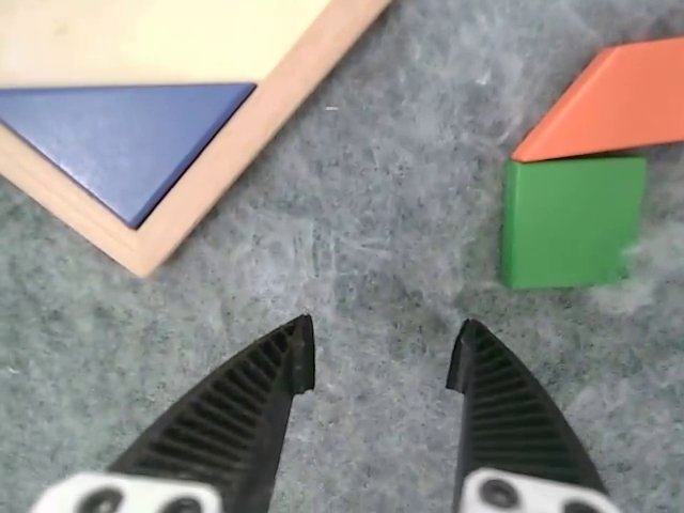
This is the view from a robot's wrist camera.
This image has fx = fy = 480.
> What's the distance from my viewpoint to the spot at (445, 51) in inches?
4.9
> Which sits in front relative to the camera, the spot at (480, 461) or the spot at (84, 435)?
spot at (480, 461)
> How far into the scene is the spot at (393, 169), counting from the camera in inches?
5.2
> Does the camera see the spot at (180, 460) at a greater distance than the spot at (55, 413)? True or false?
false
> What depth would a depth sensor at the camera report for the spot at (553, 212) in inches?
5.1
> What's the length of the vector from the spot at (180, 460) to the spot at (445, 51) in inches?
4.4
